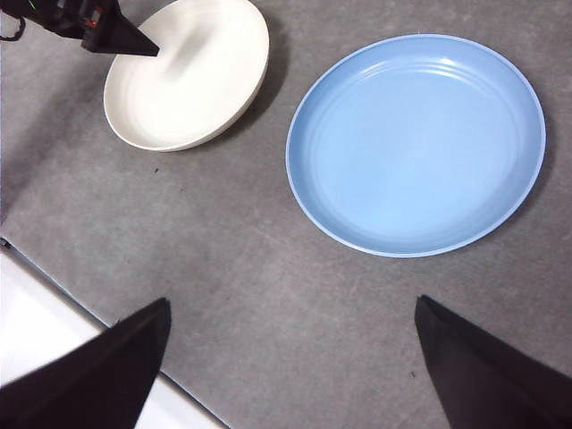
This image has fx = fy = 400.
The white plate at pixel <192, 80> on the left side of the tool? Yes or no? Yes.
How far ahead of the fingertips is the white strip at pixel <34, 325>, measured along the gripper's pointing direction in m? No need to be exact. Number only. 0.23
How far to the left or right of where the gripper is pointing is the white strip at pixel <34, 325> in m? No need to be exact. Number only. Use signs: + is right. -0.26
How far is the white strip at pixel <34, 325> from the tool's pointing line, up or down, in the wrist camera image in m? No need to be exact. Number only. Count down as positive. 0.18
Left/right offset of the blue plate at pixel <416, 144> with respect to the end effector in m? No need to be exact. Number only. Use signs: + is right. 0.10
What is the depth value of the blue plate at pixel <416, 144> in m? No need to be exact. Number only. 0.34
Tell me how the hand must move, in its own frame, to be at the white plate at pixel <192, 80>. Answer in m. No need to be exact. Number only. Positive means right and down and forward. -0.11, -0.05, 0.36
